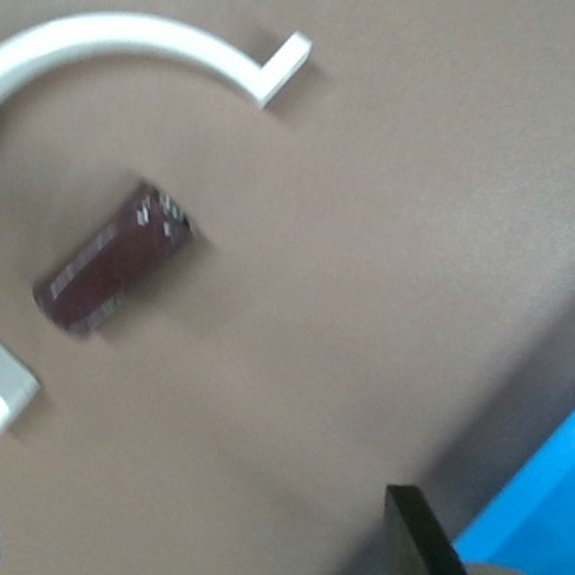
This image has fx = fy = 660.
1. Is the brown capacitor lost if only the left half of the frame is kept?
no
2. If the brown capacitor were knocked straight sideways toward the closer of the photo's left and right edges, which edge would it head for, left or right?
left
